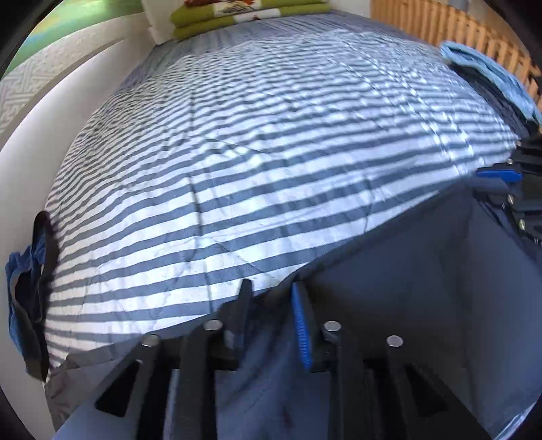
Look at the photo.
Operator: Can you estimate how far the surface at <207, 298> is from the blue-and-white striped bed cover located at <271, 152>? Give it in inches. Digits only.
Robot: 5.7
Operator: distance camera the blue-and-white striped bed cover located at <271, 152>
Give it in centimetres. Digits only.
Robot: 19.4
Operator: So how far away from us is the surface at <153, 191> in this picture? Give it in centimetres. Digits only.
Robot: 19.8
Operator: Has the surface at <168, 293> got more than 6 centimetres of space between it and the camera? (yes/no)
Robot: Yes
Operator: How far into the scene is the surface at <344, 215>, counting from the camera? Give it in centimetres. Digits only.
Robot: 15.7
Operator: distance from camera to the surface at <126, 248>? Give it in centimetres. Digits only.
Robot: 17.6
